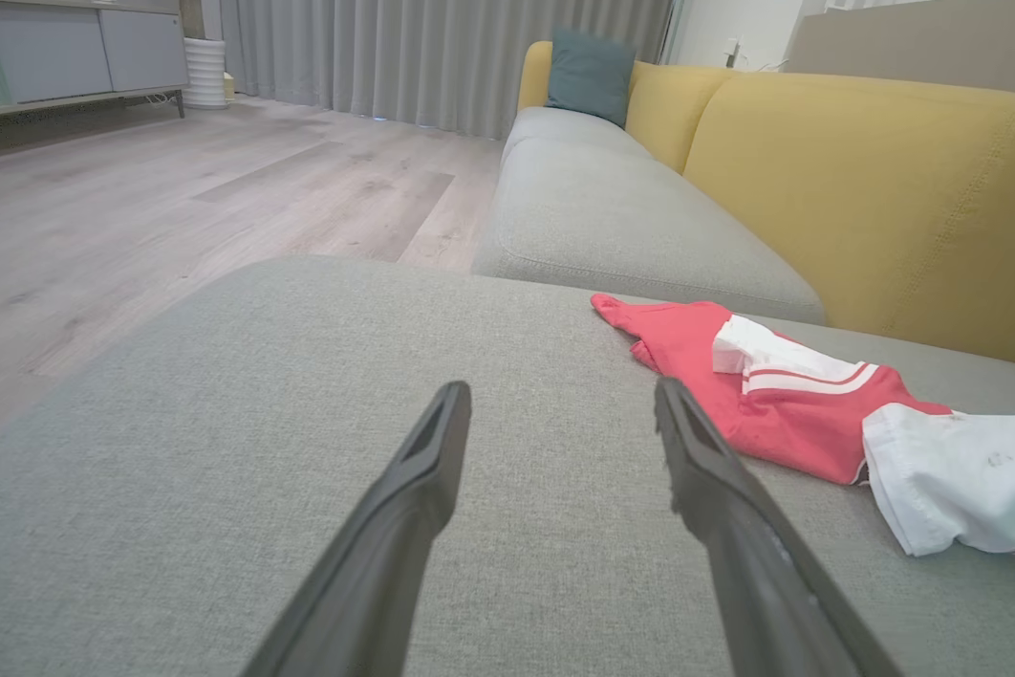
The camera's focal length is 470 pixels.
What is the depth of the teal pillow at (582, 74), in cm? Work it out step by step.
Actual span ≈ 42.6 cm
Opposite edges: (552, 67), (628, 87)
Apparent span = sqrt((628 - 552)^2 + (87 - 67)^2) = 79 px
Depth = focal length * actual span / apparent span = 470 * 42.6 / 79 = 253.4 cm
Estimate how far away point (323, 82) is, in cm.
326.2
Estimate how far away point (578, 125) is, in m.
1.94
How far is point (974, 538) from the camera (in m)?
0.25
